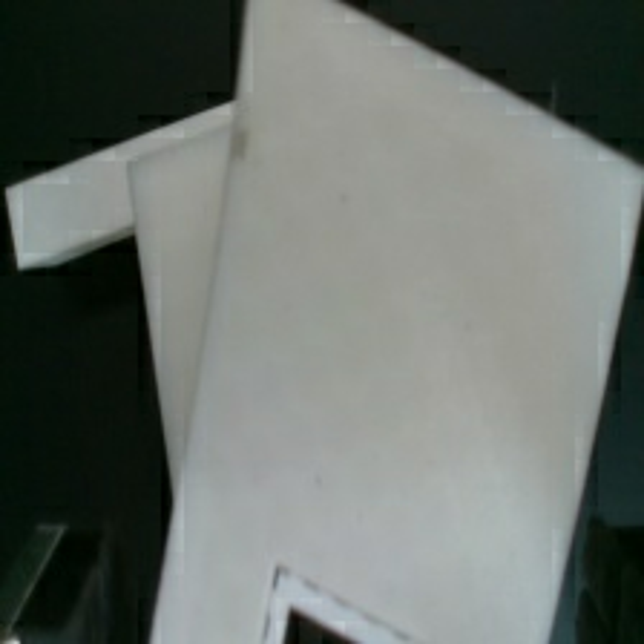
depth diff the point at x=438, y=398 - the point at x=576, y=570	-0.17 meters.
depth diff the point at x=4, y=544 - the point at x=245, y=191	0.17 meters.
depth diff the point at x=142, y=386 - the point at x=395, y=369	0.16 meters.
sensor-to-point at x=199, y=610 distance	0.07 meters.
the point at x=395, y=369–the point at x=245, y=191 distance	0.03 meters.
